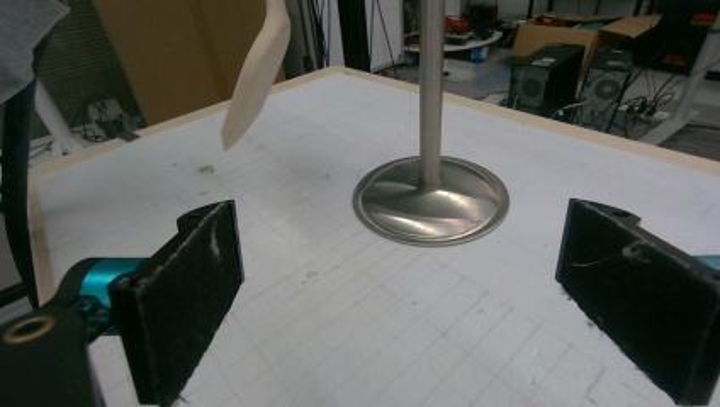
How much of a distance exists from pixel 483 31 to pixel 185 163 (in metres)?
3.145

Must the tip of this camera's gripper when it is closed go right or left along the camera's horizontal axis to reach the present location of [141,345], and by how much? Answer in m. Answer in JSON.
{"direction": "left", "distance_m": 0.045}

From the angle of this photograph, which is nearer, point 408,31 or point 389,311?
point 389,311

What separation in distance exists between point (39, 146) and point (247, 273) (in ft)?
8.288

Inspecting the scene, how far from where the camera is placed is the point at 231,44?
1.900 m

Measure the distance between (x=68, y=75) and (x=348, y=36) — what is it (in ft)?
5.800

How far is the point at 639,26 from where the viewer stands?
223.6cm

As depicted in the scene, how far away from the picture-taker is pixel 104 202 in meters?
0.412

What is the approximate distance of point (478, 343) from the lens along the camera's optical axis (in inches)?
8.96

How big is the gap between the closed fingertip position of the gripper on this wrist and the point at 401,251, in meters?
0.193

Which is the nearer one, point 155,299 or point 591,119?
point 155,299

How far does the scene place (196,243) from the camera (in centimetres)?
7.6

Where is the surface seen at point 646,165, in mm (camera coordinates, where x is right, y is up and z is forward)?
(287, 38, 367)

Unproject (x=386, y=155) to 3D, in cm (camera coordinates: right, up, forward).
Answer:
(3.2, 5.6, 43.4)

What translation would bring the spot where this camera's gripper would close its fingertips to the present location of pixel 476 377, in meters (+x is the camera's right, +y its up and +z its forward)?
(0.058, -0.094, 0.099)

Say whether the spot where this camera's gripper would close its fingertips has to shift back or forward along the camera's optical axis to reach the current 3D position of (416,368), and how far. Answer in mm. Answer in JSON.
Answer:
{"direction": "forward", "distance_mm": 106}

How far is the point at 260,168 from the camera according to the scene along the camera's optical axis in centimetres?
43.7

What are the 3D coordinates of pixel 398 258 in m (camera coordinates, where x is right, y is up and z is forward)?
(0.031, -0.044, 0.294)

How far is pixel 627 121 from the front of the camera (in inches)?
69.94

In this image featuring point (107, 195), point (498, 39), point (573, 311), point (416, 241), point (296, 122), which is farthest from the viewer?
point (498, 39)

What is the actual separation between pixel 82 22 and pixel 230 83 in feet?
3.121

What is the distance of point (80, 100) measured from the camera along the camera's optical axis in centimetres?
220.1

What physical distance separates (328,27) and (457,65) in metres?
1.676

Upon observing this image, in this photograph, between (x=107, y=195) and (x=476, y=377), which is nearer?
(x=476, y=377)

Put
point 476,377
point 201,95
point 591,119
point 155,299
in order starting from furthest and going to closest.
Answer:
point 201,95 > point 591,119 > point 476,377 > point 155,299

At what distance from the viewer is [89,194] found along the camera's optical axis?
431 millimetres

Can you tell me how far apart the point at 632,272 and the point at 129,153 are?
586 millimetres
